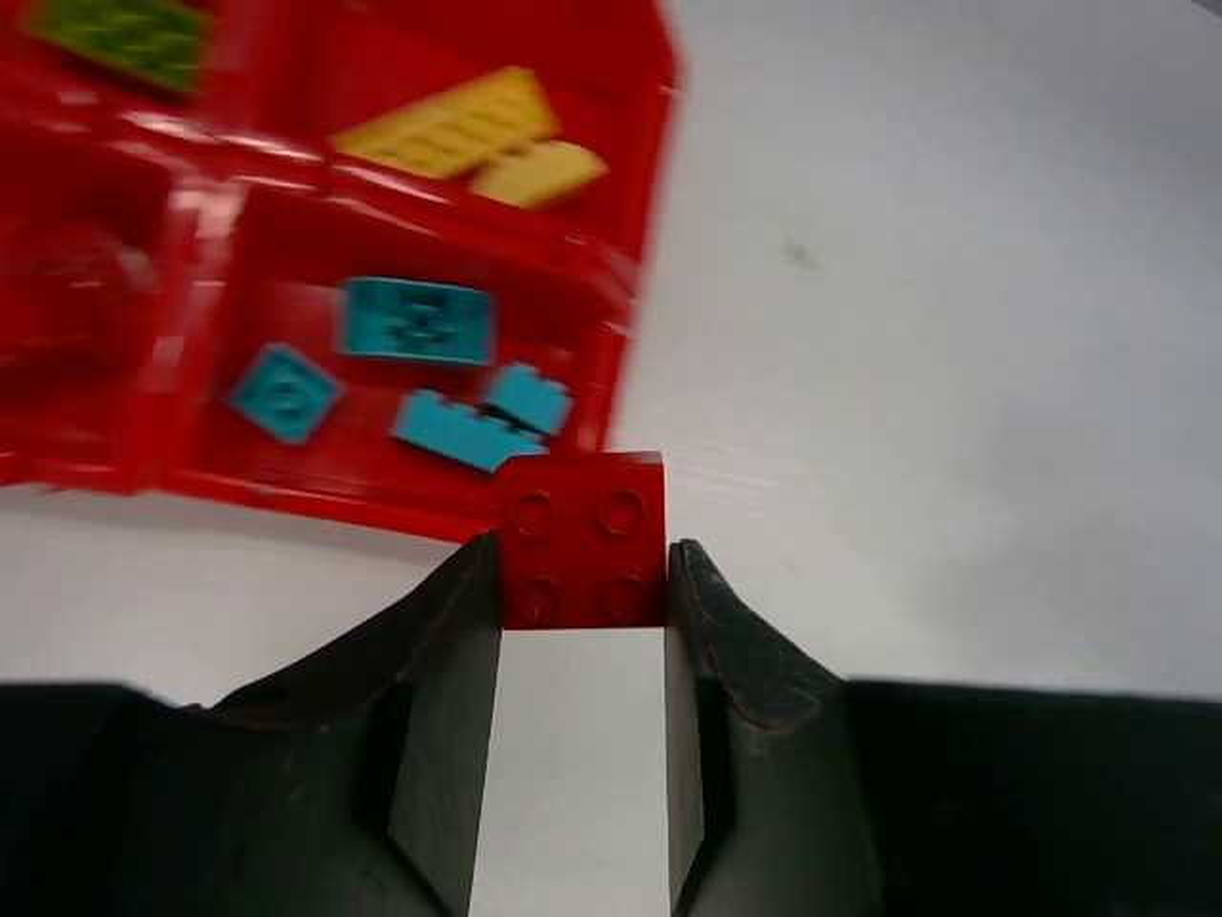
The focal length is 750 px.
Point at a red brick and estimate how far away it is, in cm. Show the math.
Position in the image: (583, 526)
Opposite edges: (578, 458), (582, 628)
Size in the image = sqrt((582 - 578)^2 + (628 - 458)^2) = 170 px
Real size: about 3.2 cm
Distance from the camera = focal length * real size / size in the image = 750 * 3.2 / 170 = 14.1 cm
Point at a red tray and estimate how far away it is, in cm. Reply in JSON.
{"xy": [638, 230], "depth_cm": 33.4}
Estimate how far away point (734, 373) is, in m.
0.414
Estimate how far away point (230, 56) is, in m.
0.255
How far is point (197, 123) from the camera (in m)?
0.248
